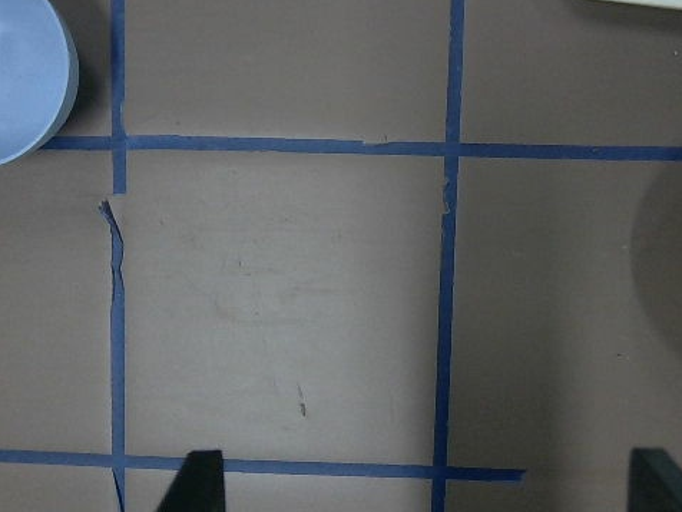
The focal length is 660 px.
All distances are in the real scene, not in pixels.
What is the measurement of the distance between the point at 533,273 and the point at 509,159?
8.3cm

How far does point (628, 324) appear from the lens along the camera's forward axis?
475mm

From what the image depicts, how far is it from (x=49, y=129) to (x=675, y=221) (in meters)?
0.43

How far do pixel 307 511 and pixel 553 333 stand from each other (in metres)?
0.23

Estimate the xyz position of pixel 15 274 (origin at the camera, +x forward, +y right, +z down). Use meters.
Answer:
(0.499, -0.239, 0.013)

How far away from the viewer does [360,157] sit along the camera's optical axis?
47.3 centimetres

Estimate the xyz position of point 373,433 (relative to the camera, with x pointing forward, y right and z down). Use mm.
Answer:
(496, 24, 131)

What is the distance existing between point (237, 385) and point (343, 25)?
271mm

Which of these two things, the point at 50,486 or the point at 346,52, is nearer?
the point at 346,52

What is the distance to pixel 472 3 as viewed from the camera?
1.494 feet

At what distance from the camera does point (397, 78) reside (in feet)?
1.52

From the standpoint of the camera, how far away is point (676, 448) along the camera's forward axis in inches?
19.04

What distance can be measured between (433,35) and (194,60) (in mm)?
171

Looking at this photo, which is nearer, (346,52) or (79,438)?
(346,52)

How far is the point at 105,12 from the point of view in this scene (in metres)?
0.47

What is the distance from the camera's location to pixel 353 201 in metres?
0.48

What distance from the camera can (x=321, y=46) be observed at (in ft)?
1.53

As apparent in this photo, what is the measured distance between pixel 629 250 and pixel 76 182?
402 millimetres

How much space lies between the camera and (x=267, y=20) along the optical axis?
1.528 ft

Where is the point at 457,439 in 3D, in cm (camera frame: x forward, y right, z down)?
(49.3, 8.6, 13.5)
